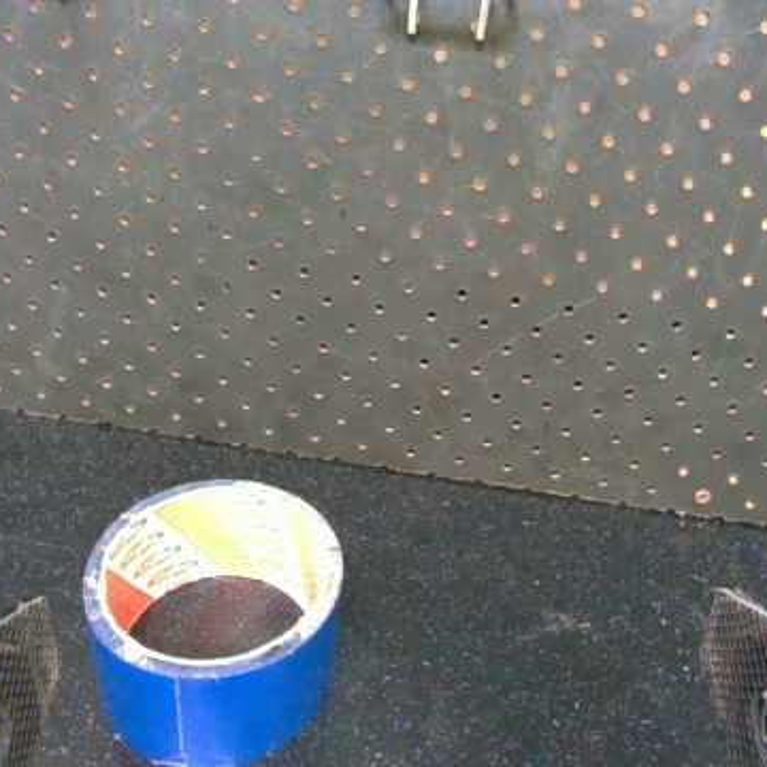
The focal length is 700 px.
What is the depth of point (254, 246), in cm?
33.7
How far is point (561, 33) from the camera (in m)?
0.287
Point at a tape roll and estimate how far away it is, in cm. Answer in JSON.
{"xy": [218, 561], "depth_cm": 29.7}
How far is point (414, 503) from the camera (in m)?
0.357
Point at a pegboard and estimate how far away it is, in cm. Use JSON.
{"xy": [625, 254], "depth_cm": 31.9}
